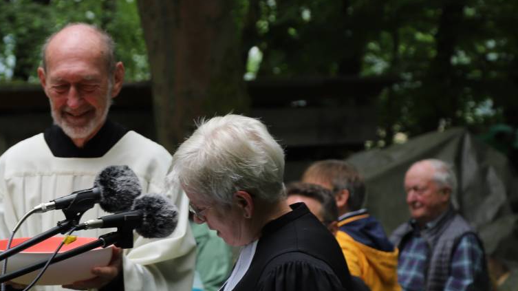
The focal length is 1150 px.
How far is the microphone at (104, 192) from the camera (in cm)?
290.0
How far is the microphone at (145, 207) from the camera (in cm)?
284.6
